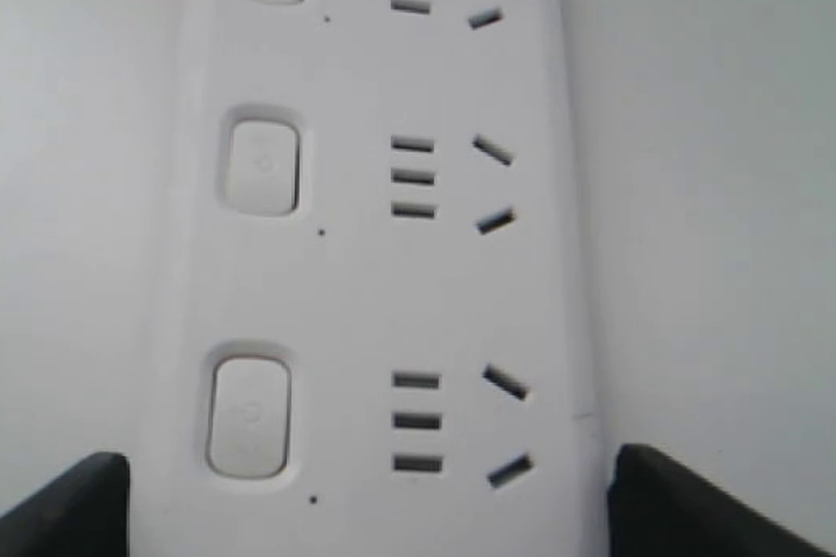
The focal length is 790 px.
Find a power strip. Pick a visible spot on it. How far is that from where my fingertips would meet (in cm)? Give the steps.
Where the fingertips would meet: pixel (373, 537), depth ≈ 12.0 cm
Power strip: pixel (370, 471), depth ≈ 11.5 cm
Ahead = object depth - fingertip depth = 11.5 - 12.0 = -0.5 cm
Right of the fingertips ≈ 0.0 cm
Down from the fingertips ≈ -1.1 cm
Straight-line distance = √(ahead² + right² + down²) = √((-0.5)² + 0.0² + (-1.1)²) = 1.2 cm
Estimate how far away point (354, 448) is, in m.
0.116
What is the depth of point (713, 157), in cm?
18.1
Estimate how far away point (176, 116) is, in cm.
13.3
